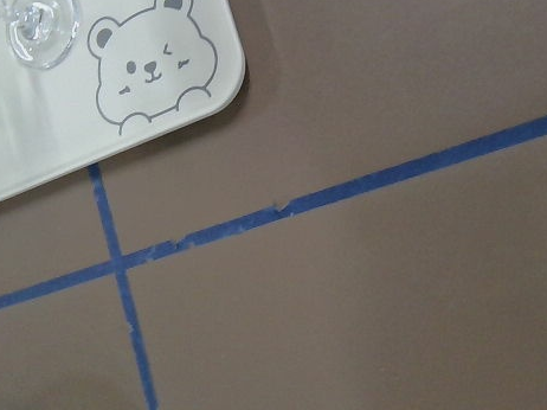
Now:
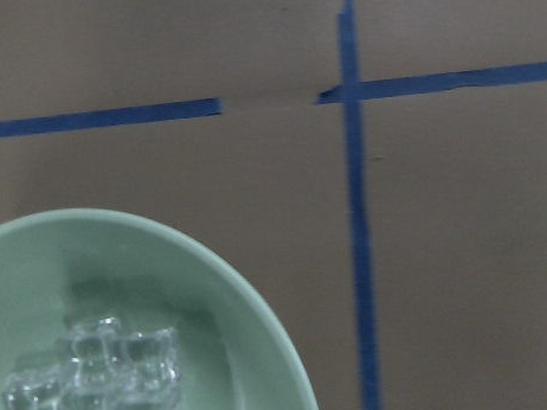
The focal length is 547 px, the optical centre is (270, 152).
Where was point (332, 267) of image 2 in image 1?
out of view
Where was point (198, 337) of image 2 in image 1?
out of view
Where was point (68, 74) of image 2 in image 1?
[422, 111]
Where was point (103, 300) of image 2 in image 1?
out of view
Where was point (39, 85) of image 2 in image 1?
[396, 130]
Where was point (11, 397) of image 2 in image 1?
out of view
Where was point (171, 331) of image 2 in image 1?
out of view
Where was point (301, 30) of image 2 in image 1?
out of view
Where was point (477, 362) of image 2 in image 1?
out of view
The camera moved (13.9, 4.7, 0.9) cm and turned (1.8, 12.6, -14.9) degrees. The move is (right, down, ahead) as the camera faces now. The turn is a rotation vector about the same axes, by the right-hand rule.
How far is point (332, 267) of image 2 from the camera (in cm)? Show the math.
Match in image 1: out of view, so can't triangulate
Depth by eye ~ 28.5 cm
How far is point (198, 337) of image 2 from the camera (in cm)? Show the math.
Match in image 1: out of view, so can't triangulate
Depth by eye ~ 21.2 cm
